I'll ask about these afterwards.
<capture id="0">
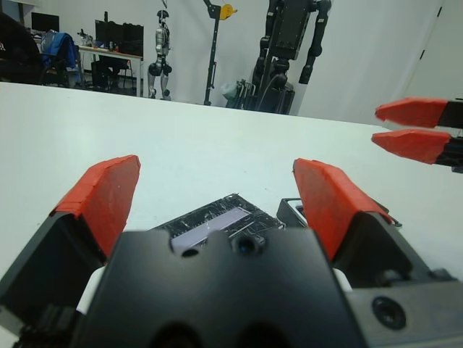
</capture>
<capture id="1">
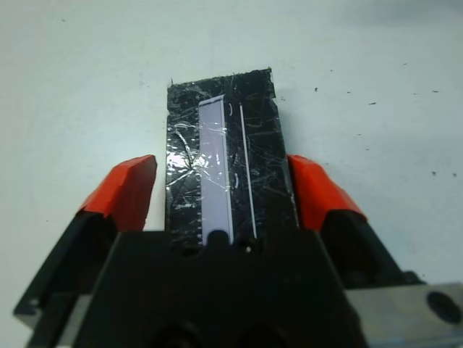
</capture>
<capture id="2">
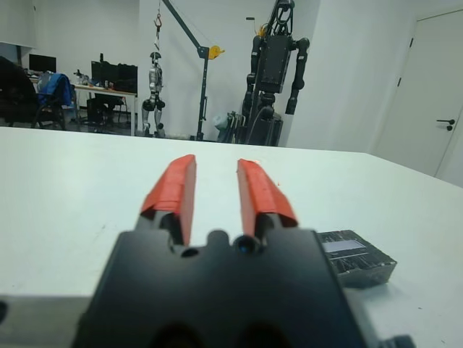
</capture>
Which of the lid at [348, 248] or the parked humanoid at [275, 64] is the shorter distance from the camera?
Of the parked humanoid at [275, 64] and the lid at [348, 248], the one nearer the lens is the lid.
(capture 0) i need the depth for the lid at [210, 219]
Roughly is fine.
The lid at [210, 219] has a depth from the camera of 6 inches.
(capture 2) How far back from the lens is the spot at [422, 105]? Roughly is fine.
The spot at [422, 105] appears at a camera distance of 88 inches.
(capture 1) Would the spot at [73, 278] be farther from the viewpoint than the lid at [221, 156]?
no
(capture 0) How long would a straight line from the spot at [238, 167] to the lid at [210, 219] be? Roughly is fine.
The spot at [238, 167] and the lid at [210, 219] sit about 6 inches from each other.
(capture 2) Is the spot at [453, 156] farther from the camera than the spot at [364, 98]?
no
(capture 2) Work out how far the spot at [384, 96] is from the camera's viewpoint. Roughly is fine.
The spot at [384, 96] lies at roughly 103 inches from the camera.
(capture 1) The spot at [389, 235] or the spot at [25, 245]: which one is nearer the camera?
Of the spot at [389, 235] and the spot at [25, 245], the camera is closer to the spot at [389, 235].
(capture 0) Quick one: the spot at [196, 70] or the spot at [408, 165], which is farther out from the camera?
Of the spot at [408, 165] and the spot at [196, 70], the one farther from the camera is the spot at [196, 70].
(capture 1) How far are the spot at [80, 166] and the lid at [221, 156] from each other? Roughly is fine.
As the crow flies, the spot at [80, 166] to the lid at [221, 156] is 5 inches.
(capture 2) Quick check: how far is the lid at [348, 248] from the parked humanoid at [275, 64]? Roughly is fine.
distance from the lid at [348, 248] to the parked humanoid at [275, 64] is roughly 63 inches
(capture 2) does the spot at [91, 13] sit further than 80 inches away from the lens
yes
